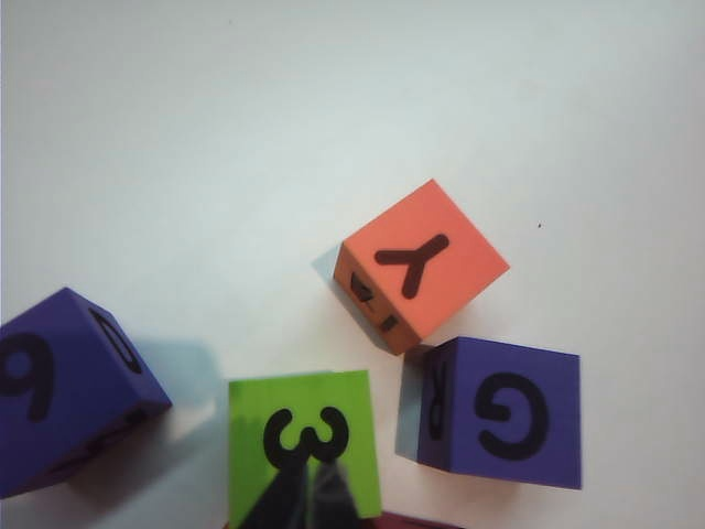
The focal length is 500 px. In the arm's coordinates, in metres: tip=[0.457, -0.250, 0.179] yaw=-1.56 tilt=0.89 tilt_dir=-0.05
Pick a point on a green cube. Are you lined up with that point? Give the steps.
Green cube: pixel (338, 396)
Where the gripper would land if lowered straight down: (313, 465)
Offset right in the image ≈ 0.007 m
Offset up in the image ≈ 0.024 m
Image right, in the arm's axes = (cos(yaw), sin(yaw)) = (cos(-1.56), sin(-1.56)) = (0.011, -1.000)
Image up, in the arm's axes = (-sin(yaw), cos(yaw)) = (1.000, 0.011)
Move = offset right × image right + offset up × image up = 0.007 × (0.011, -1.000) + 0.024 × (1.000, 0.011) = (0.024, -0.007) m
Target = tip + move = (0.457, -0.250) + (0.024, -0.007) = (0.481, -0.257) m
Distance to move = √(0.024² + (-0.007)²) = 0.025 m
Lined up (within 0.02 m)? 0.025 ≥ 0.02, so no
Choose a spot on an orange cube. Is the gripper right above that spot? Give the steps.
Orange cube: pixel (420, 261)
Where the gripper would land if lowered straight down: (313, 465)
Offset right in the image ≈ 0.038 m
Offset up in the image ≈ 0.078 m
Image right, in the arm's axes = (cos(yaw), sin(yaw)) = (cos(-1.56), sin(-1.56)) = (0.011, -1.000)
Image up, in the arm's axes = (-sin(yaw), cos(yaw)) = (1.000, 0.011)
Move = offset right × image right + offset up × image up = 0.038 × (0.011, -1.000) + 0.078 × (1.000, 0.011) = (0.078, -0.037) m
Target = tip + move = (0.457, -0.250) + (0.078, -0.037) = (0.535, -0.287) m
Distance to move = √(0.078² + (-0.037)²) = 0.086 m
Lined up (within 0.02 m)? 0.086 ≥ 0.02, so no
